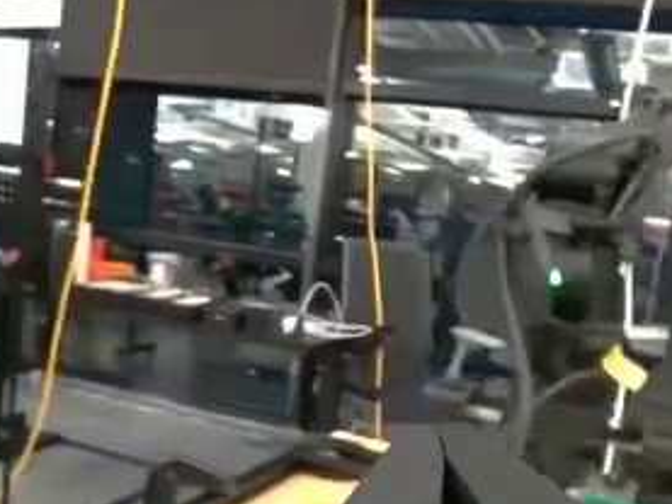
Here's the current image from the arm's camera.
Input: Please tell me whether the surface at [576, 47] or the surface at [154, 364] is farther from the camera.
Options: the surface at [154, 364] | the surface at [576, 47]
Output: the surface at [154, 364]
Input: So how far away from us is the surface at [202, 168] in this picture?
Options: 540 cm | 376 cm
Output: 376 cm
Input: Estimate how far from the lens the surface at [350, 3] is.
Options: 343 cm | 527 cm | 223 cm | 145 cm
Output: 343 cm
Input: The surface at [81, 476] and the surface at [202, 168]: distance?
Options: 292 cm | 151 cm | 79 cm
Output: 151 cm
